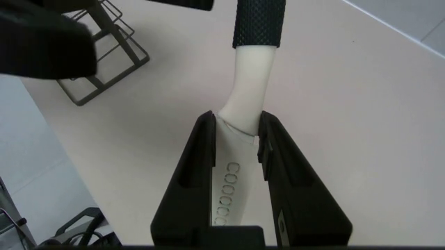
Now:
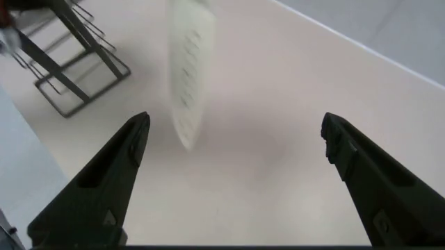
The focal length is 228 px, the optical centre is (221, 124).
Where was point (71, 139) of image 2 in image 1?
[82, 127]
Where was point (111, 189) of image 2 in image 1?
on the gripper
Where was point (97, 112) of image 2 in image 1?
[111, 100]
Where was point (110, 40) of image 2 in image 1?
[127, 21]
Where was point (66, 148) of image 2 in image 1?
[77, 137]
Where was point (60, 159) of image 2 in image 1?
[71, 148]
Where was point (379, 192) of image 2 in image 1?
on the gripper
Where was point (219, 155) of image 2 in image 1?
hidden
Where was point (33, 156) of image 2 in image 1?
[38, 135]
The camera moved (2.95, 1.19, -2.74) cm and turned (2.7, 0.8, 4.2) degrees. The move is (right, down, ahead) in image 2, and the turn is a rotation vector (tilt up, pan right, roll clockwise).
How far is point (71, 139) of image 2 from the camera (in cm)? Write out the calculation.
Match in image 1: (82, 127)
Lens distortion: small
With the camera's turn undone = (82, 127) rotated by (-2.7, -0.8, -4.2) degrees = (78, 148)
Shift in y = 148 − 139 = 9 px, too small to triangulate
Estimated depth ≈ 35.9 cm
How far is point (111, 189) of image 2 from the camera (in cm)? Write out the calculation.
Match in image 1: it moves with the camera, so can't triangulate
Estimated depth ≈ 7.8 cm
